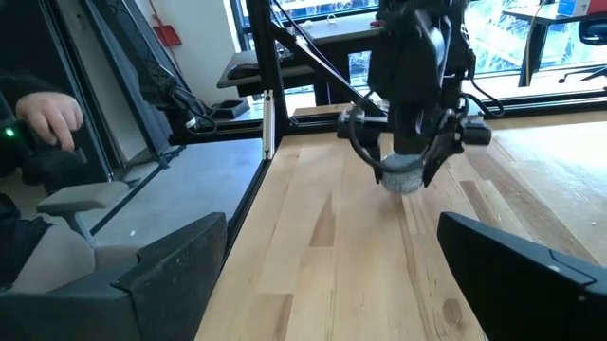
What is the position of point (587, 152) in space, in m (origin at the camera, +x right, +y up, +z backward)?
(0.444, 0.032, -0.484)

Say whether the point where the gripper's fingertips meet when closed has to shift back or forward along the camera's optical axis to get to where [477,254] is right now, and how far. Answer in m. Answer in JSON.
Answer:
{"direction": "back", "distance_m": 0.024}

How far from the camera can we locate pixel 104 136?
2.823 m

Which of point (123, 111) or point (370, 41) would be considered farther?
point (123, 111)

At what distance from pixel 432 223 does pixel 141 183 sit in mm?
2798

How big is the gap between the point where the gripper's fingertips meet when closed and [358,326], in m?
0.222

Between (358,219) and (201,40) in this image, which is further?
(201,40)

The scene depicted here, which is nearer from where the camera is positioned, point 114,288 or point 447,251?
point 114,288

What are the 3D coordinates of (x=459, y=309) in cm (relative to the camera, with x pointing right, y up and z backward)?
(14.2, -13.0, -28.8)

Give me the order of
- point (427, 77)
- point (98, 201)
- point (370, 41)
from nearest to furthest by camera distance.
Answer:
1. point (427, 77)
2. point (98, 201)
3. point (370, 41)

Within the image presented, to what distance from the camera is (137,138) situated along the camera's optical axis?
10.409 ft

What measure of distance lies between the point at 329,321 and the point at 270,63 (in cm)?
51.2

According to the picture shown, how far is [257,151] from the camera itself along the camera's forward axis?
2.194 ft

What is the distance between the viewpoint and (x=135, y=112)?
2881mm

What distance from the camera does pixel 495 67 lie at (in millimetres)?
3165

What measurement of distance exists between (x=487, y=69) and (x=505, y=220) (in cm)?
349.4

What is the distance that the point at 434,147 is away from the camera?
0.359m

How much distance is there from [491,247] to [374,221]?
1.111 ft

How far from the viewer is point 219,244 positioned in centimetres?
9.9

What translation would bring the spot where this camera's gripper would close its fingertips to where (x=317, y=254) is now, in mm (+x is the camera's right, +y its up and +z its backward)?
(-1, -82, -266)

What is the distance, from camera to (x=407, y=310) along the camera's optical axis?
11.61 inches

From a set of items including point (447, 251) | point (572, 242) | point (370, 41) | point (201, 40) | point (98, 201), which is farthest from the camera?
point (201, 40)

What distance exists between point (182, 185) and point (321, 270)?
7.926ft

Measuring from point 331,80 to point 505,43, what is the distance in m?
3.222

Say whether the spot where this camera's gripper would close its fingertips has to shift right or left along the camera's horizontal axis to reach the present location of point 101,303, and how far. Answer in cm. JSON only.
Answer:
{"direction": "left", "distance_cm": 4.5}

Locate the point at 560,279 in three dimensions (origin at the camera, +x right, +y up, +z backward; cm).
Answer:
(5.1, -2.2, -6.1)

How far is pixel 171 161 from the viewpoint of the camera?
9.815ft
